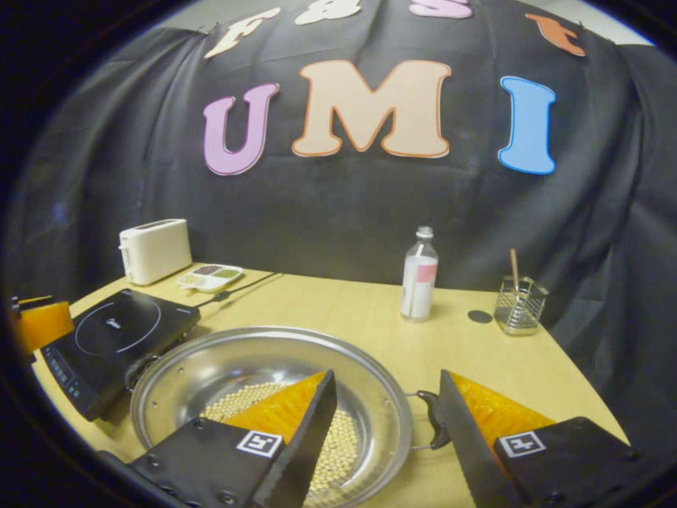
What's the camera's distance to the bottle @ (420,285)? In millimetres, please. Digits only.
443
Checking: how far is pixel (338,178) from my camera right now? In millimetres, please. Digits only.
593
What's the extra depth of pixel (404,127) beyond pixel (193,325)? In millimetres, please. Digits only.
125
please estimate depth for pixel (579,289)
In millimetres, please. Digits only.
485
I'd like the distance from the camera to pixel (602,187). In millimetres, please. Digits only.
369
